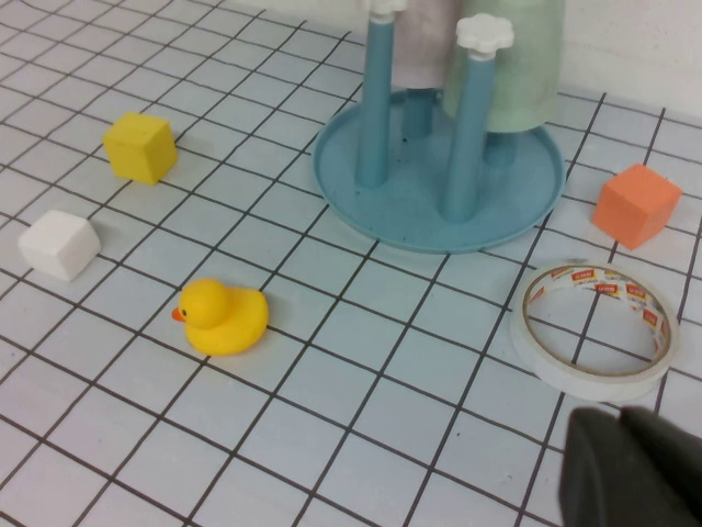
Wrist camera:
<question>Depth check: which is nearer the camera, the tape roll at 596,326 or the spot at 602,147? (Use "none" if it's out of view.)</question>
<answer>the tape roll at 596,326</answer>
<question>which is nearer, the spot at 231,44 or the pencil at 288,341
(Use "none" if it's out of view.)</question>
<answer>none</answer>
